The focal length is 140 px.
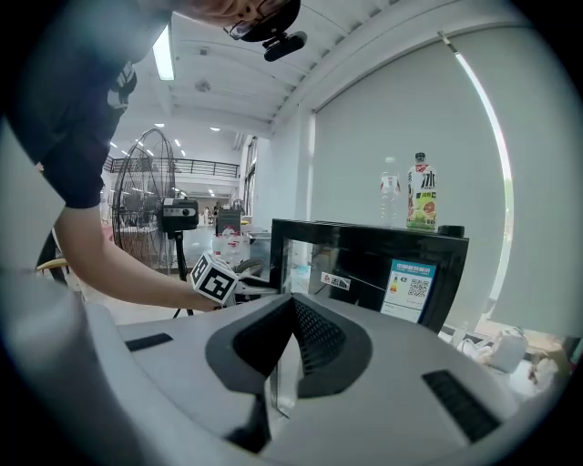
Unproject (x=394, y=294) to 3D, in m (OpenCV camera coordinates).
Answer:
(0.181, 0.121, 0.202)

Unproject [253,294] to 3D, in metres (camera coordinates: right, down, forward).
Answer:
(-0.098, 0.162, 0.308)

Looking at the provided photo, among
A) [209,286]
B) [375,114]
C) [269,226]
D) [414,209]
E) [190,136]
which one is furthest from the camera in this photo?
[190,136]

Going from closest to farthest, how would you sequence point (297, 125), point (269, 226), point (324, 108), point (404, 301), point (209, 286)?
point (404, 301)
point (209, 286)
point (324, 108)
point (297, 125)
point (269, 226)

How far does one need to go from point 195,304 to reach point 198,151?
794.8 cm

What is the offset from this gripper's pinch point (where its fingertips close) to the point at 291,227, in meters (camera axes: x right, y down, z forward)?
(0.002, -0.052, 0.225)

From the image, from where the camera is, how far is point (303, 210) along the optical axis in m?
1.708

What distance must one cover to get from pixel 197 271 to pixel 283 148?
7.260 feet

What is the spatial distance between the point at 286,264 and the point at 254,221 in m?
3.419

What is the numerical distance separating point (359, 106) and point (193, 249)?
3455mm

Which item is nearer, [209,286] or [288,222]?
[209,286]

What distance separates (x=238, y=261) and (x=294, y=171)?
1.512 meters

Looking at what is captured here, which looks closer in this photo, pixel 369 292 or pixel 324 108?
pixel 369 292

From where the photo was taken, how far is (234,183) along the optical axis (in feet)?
22.797

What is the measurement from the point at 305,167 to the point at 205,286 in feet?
5.608

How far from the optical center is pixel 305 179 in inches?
66.04

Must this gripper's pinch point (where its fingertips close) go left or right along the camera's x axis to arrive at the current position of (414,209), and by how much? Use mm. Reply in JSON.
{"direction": "right", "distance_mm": 335}

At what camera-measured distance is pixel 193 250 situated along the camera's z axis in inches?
95.60

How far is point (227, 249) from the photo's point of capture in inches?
78.51

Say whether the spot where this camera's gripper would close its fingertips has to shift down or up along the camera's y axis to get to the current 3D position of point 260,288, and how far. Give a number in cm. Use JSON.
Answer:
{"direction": "down", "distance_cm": 10.4}

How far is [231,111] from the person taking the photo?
6.582 ft

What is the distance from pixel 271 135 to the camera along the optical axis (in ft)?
8.125

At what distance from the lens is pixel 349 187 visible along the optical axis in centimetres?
120.8

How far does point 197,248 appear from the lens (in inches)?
99.82

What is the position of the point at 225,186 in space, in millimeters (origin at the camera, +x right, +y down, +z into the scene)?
(-3653, -2199, 6760)

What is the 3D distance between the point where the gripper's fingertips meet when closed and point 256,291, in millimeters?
247

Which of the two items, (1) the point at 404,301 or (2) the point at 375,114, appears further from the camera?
(2) the point at 375,114
